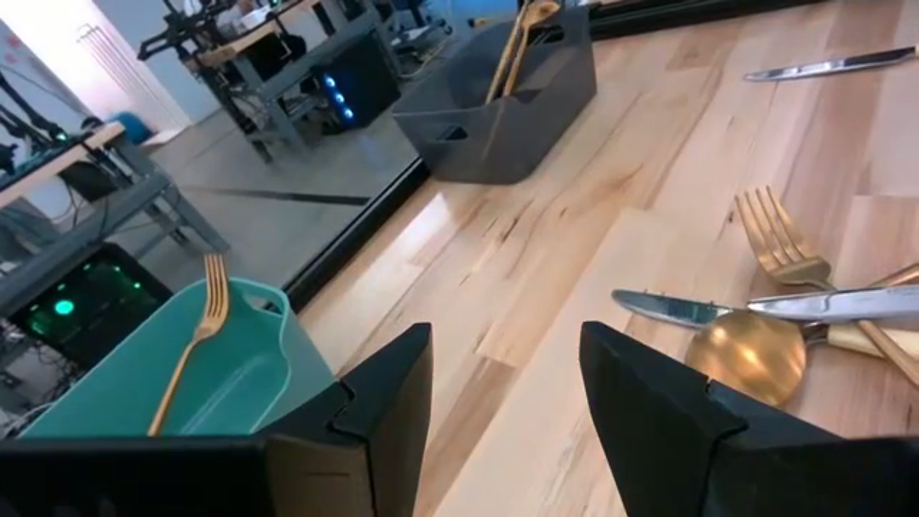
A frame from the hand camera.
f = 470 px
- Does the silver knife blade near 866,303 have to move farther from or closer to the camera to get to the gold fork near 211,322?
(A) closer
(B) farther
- B
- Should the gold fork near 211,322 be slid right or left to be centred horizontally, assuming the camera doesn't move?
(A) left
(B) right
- B
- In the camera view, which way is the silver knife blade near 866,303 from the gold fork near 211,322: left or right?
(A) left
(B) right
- B
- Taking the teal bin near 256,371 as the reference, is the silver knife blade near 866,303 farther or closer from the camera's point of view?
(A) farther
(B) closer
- B
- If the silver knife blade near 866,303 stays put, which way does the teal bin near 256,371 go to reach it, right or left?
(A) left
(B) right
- B
